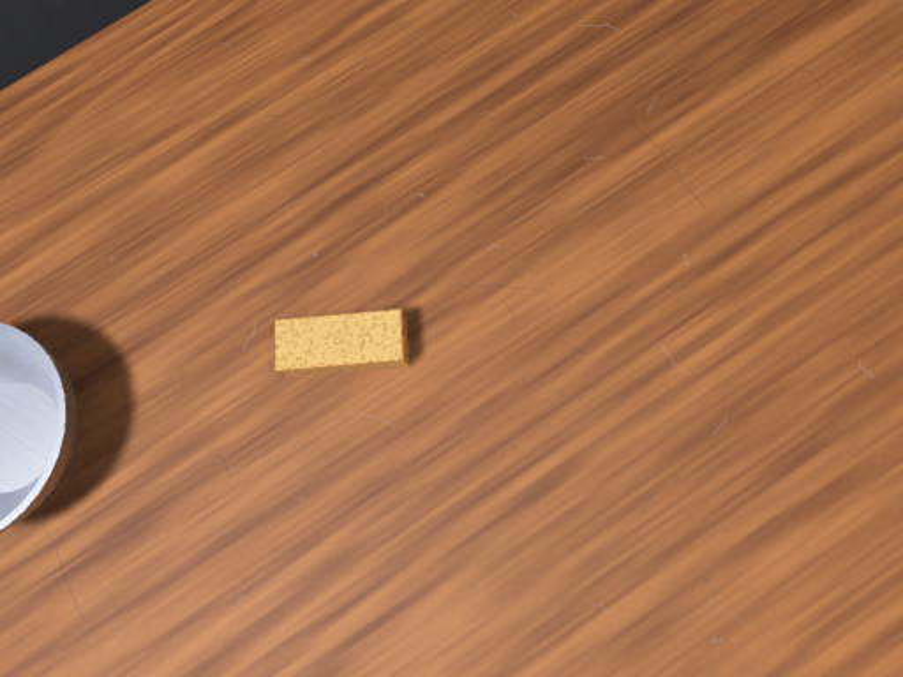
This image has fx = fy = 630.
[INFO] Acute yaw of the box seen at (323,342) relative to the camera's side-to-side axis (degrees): 4
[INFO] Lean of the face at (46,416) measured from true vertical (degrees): 90
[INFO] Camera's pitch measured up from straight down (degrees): 14
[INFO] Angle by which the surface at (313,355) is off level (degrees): 1
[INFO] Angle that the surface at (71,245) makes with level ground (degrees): 0
